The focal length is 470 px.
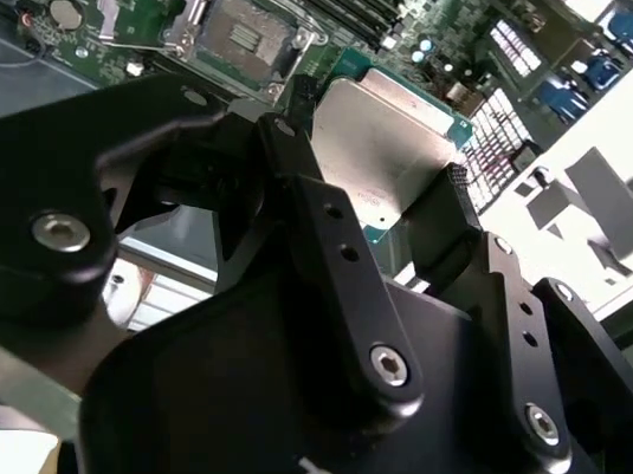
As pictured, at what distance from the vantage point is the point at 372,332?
2.81 inches

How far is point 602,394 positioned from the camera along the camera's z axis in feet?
0.333

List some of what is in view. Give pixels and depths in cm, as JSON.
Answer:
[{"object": "cpu", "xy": [381, 149], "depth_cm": 14.6}]

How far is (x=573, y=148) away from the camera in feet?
0.744

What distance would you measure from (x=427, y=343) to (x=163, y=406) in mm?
49

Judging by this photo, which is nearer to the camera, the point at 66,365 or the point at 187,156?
the point at 66,365

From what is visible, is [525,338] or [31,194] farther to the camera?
[525,338]

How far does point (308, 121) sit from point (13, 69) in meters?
0.333

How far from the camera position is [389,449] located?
67 mm

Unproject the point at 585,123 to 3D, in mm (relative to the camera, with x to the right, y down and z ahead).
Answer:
(129, -55, 219)

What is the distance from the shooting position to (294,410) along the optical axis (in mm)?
65

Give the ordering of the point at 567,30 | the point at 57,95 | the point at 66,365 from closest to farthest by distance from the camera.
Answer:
the point at 66,365 < the point at 567,30 < the point at 57,95

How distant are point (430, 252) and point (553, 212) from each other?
35.1 cm

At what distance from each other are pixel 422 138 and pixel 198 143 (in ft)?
0.235

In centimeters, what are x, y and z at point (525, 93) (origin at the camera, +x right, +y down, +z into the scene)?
(11.8, -8.1, 25.9)

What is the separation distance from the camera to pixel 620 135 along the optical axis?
1.288 feet

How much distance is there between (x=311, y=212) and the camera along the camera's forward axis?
0.087 m

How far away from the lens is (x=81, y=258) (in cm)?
6.4
